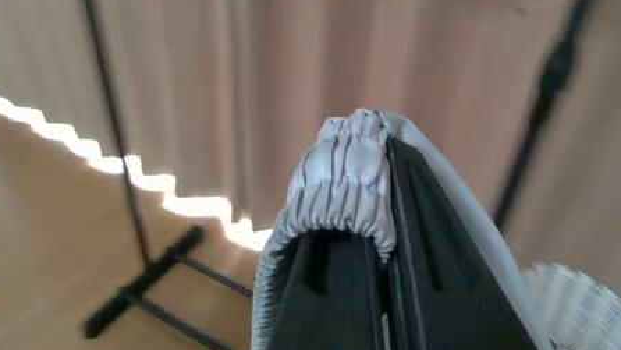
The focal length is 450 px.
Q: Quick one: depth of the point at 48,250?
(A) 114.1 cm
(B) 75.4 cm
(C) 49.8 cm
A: A
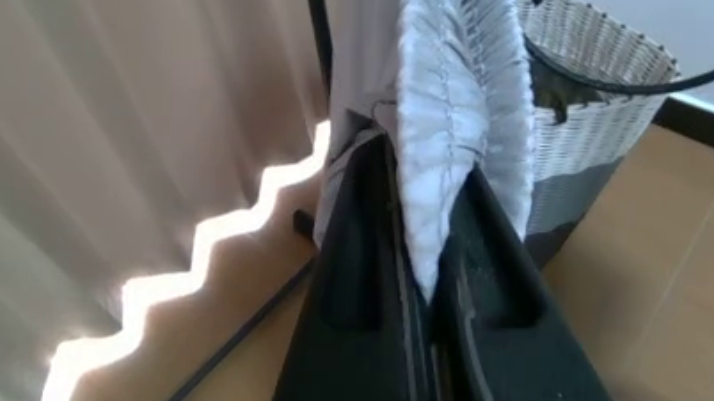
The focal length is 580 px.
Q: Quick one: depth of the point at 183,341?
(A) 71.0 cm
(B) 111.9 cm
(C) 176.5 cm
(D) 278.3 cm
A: B
